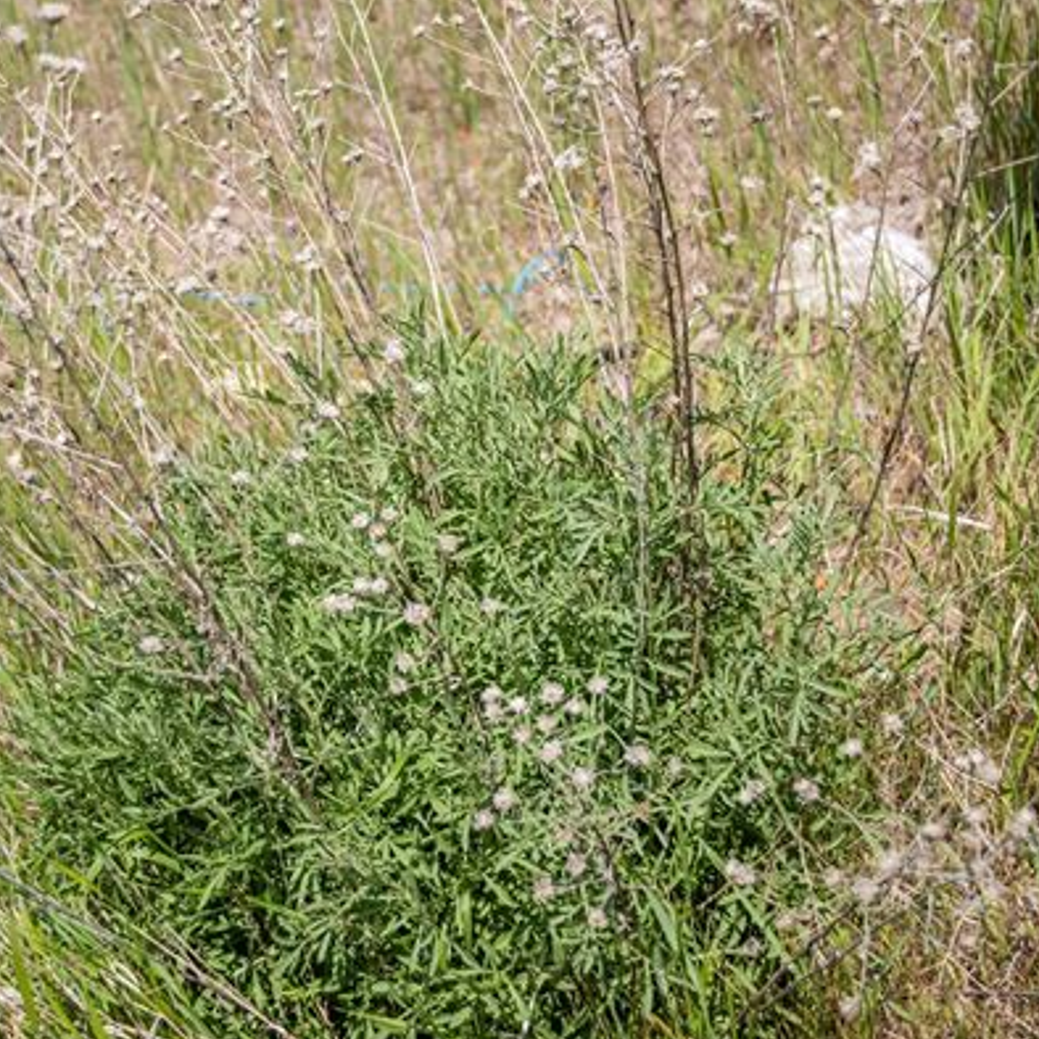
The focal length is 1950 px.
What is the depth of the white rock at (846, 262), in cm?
437.1
